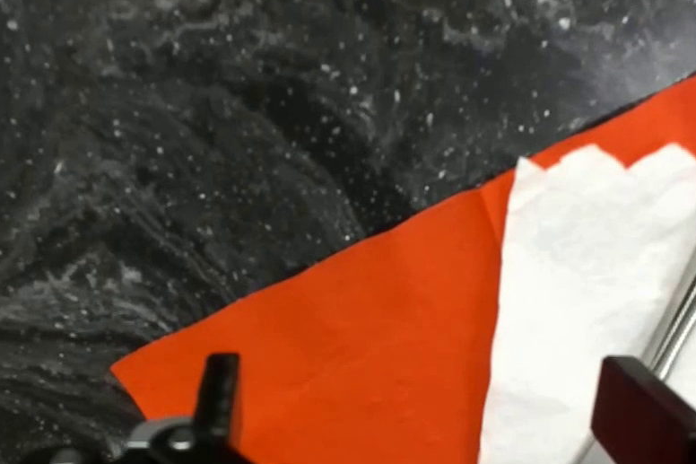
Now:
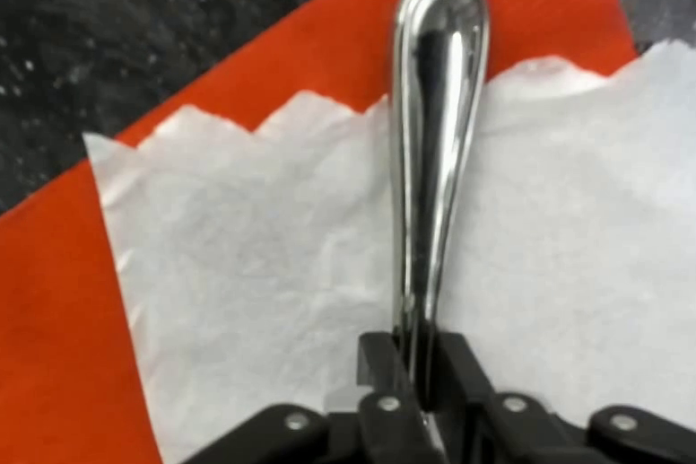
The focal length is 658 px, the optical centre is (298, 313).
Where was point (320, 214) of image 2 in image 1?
[655, 233]
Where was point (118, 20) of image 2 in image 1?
[562, 76]
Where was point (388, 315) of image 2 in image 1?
[674, 311]
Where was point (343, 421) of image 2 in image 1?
on the gripper
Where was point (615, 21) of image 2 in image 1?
out of view
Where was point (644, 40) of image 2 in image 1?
out of view
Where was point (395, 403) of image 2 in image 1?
on the gripper
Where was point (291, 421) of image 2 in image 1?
on the gripper
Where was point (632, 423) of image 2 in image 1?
on the gripper
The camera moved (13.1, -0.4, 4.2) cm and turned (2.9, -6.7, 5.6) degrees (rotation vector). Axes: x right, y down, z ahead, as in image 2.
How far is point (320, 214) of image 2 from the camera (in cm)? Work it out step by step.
Same point in image 1: (655, 233)
Lens distortion: small
Without the rotation = (655, 233) rotated by (-2.9, 6.7, -5.6) degrees = (750, 221)
Disparity in x = 750 - 320 = 430 px
Pixels from centre = 750 - 298 = 452 px
Depth = (focal length * move right - pixels from centre * move ahead) / disparity = (658 * 13.1 - 452 * 4.2) / 430 = (8619.8 - 1898.4) / 430 = 6721.4 / 430 = 15.6 cm
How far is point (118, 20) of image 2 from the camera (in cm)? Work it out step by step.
Same point in image 1: (562, 76)
Lens distortion: small
Without the rotation = (562, 76) rotated by (-2.9, 6.7, -5.6) degrees = (626, 72)
Disparity in x = 626 - 118 = 508 px
Pixels from centre = 626 - 298 = 328 px
Depth = (focal length * move right - pixels from centre * move ahead) / disparity = (658 * 13.1 - 328 * 4.2) / 508 = (8619.8 - 1377.6) / 508 = 7242.2 / 508 = 14.3 cm
